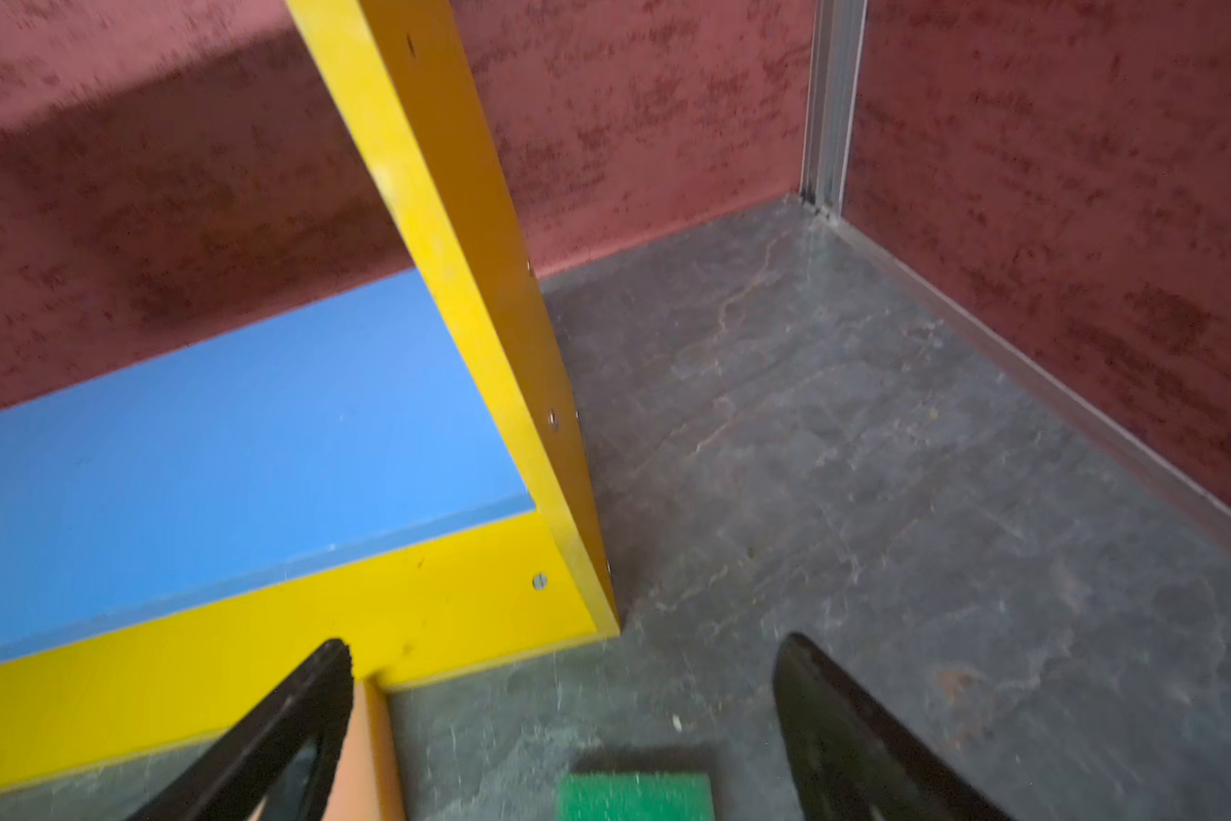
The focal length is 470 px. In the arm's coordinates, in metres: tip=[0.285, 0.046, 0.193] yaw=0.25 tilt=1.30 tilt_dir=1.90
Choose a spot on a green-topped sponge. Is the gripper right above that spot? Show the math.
Green-topped sponge: pixel (629, 800)
Spot straight below the gripper: (665, 807)
Error right in the picture ≈ -0.016 m
Error up in the picture ≈ 0.003 m
Picture right, in the arm's axes = (cos(yaw), sin(yaw)) = (cos(0.25), sin(0.25)) = (0.969, 0.247)
Picture up, in the arm's axes = (-sin(yaw), cos(yaw)) = (-0.247, 0.969)
Move = error right × picture right + error up × picture up = -0.016 × (0.969, 0.247) + 0.003 × (-0.247, 0.969) = (-0.016, -0.001) m
Goal = tip + move = (0.285, 0.046) + (-0.016, -0.001) = (0.269, 0.045) m
Distance to move = √((-0.016)² + (-0.001)²) = 0.016 m
Lined up (within 0.02 m)? 0.016 < 0.02, so yes
